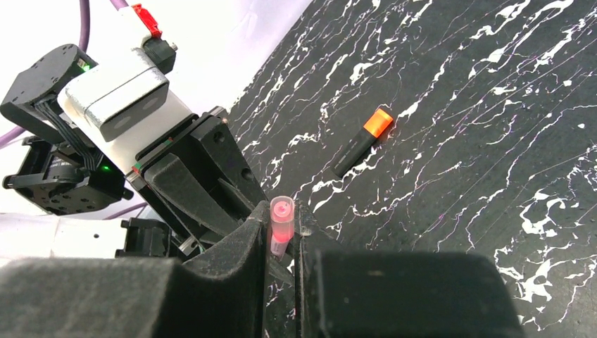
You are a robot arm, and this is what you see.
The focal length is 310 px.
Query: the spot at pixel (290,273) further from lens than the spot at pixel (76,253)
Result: no
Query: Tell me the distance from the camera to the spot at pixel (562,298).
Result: 9.5 inches
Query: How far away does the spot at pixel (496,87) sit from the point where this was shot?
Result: 13.2 inches
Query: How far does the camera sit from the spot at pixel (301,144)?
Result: 19.7 inches
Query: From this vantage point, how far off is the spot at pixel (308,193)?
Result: 17.8 inches
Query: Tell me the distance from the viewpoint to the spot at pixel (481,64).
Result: 14.0 inches
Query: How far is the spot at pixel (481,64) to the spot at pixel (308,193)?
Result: 10.8 inches
